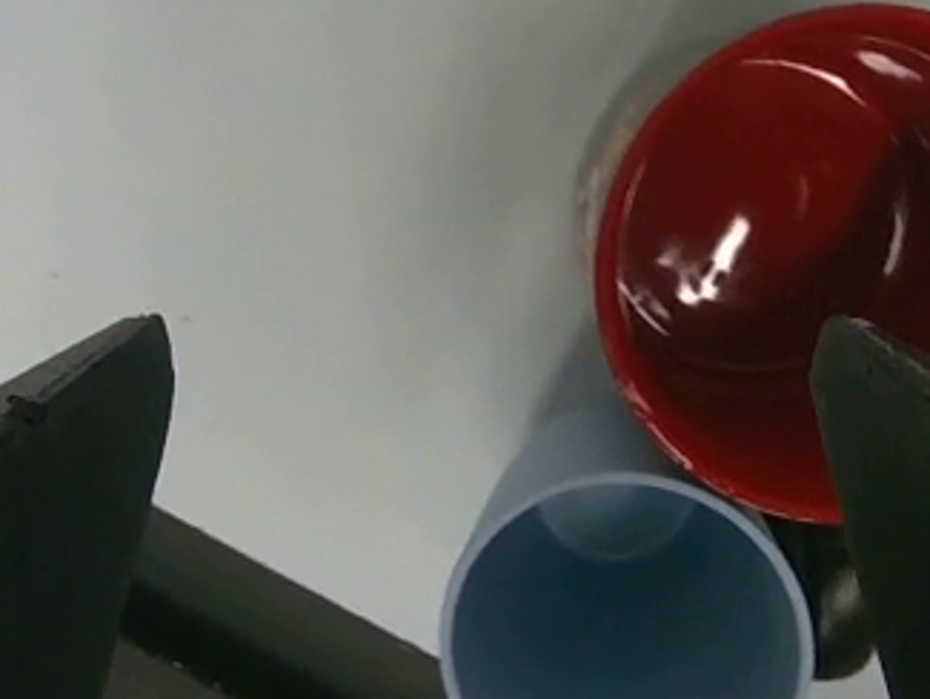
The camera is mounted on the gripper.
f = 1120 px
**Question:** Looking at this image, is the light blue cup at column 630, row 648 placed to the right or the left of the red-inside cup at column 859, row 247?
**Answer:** left

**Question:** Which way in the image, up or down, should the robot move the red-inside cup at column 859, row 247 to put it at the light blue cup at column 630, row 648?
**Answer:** down

